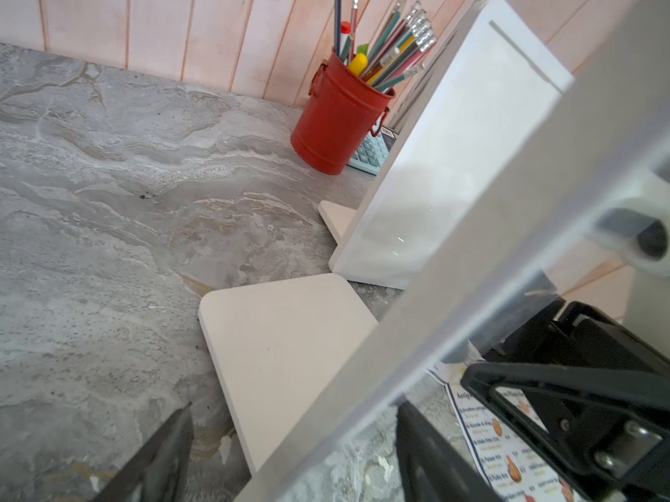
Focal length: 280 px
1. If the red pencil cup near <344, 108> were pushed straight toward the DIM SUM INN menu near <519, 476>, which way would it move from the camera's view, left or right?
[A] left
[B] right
B
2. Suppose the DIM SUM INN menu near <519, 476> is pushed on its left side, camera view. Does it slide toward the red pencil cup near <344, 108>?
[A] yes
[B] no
B
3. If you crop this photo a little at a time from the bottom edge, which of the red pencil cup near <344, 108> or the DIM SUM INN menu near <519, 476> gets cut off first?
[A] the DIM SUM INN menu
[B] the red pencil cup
A
